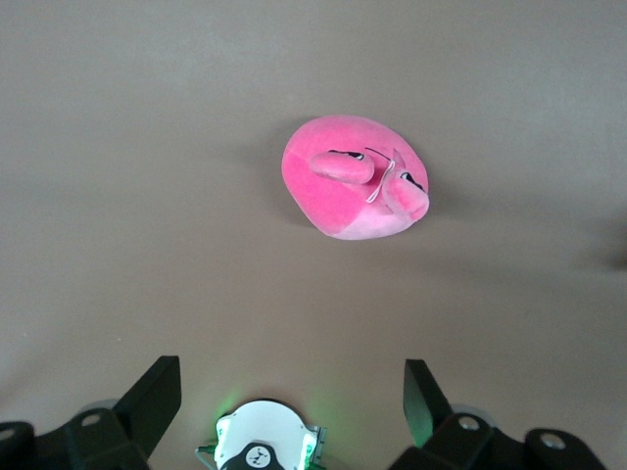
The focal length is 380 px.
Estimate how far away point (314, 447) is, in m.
0.682
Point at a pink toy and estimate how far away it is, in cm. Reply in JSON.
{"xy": [356, 178], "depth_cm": 35.5}
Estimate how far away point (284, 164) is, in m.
0.454
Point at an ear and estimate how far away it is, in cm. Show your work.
Pixel: (334, 165)
Opposite edges: (309, 165), (373, 170)
Size in pixels = sqrt((373 - 309)**2 + (170 - 165)**2) = 64 px
Actual size ~ 6.2 cm
Depth = focal length * actual size / size in pixels = 380 * 6.2 / 64 = 36.8 cm
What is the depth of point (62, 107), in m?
0.538
